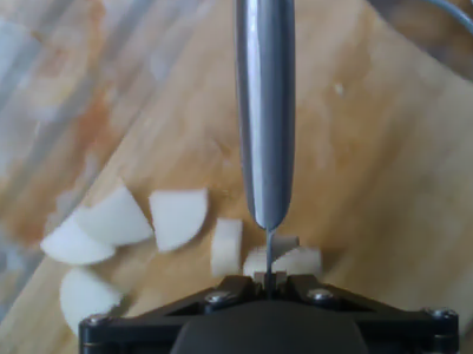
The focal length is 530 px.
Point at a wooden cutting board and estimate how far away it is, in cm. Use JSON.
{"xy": [437, 181], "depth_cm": 31.8}
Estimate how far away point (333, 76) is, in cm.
31.2
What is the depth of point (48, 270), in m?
0.34
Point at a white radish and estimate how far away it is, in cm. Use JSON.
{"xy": [177, 205], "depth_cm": 32.0}
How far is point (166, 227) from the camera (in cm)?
32.1
